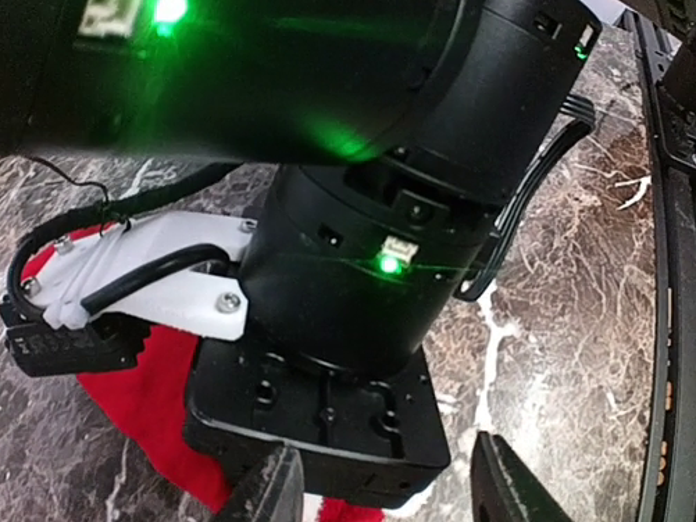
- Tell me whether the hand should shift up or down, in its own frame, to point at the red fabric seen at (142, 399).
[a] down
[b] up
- a
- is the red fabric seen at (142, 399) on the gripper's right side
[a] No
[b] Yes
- a
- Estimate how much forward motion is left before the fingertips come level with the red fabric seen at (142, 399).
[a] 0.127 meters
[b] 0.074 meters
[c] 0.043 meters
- b
